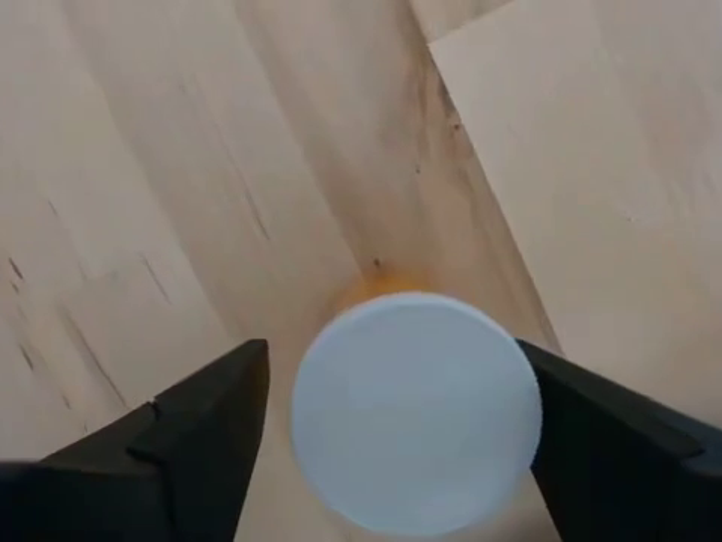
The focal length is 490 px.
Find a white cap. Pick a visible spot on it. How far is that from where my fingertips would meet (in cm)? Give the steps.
Where the fingertips would meet: pixel (391, 356), depth ≈ 10.9 cm
White cap: pixel (417, 411), depth ≈ 8.1 cm
Ahead = object depth − fingertip depth = 8.1 − 10.9 = -2.8 cm
Right of the fingertips ≈ 0.2 cm
Down from the fingertips ≈ 0.4 cm
Straight-line distance = √(ahead² + right² + down²) = √((-2.8)² + 0.2² + 0.4²) = 2.8 cm
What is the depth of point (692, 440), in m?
0.063
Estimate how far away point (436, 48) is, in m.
0.139
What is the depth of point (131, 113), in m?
0.143
